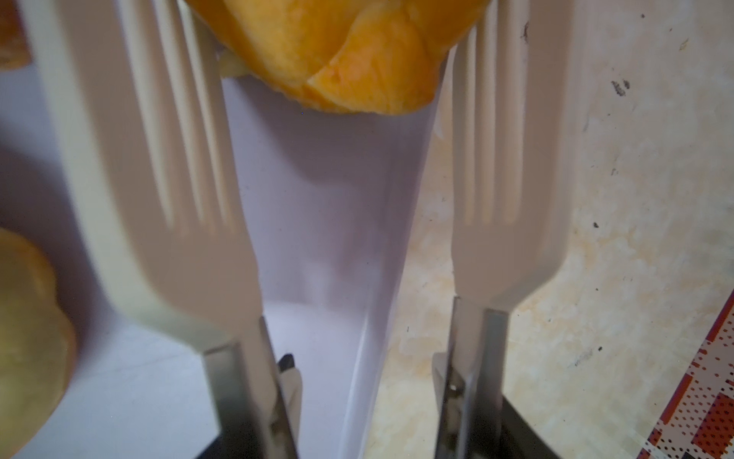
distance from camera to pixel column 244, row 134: 3.7 inches
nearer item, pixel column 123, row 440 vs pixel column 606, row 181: pixel column 123, row 440
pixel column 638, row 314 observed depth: 8.8 inches
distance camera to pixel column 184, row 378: 4.2 inches
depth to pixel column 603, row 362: 8.8 inches
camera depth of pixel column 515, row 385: 7.5 inches
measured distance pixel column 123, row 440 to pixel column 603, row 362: 12.9 inches
